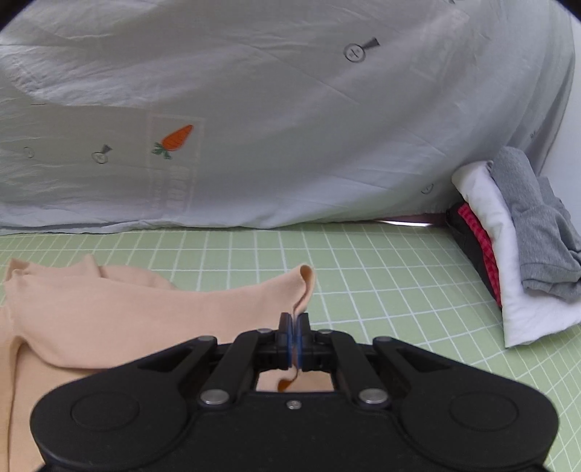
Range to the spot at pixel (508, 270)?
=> Looks like 29.4 cm.
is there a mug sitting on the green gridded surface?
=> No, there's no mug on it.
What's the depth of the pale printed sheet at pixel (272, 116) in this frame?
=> I'd say 32.9 cm.
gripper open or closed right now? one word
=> Closed
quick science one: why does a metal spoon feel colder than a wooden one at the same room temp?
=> Metal conducts heat away from your hand faster than wood does.
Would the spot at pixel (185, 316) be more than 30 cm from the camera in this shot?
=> No
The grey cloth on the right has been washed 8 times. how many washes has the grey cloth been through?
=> 8 washes
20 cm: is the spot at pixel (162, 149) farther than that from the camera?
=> Yes
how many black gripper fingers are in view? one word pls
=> Two
